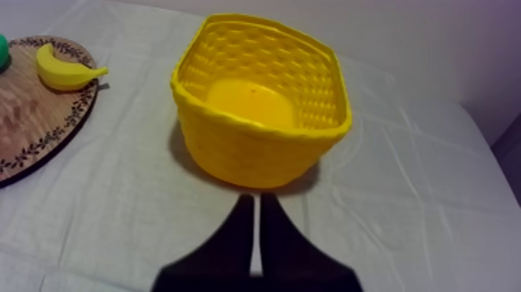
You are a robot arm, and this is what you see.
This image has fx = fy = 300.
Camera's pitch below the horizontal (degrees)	45 degrees
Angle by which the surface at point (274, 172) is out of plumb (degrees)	7 degrees
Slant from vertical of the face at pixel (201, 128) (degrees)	9 degrees
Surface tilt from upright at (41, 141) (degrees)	83 degrees
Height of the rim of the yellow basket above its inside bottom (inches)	4 in
